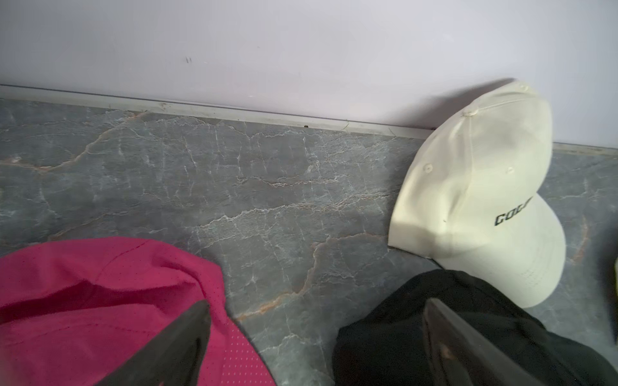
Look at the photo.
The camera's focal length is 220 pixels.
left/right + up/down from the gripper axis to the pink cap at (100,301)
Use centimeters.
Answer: The sideways and vertical offset from the gripper's axis to the pink cap at (100,301) is 15 centimeters to the left and 4 centimeters down.
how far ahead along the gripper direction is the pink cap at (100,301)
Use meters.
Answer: Along the gripper's pointing direction, the pink cap at (100,301) lies ahead of the fingertips by 0.04 meters.
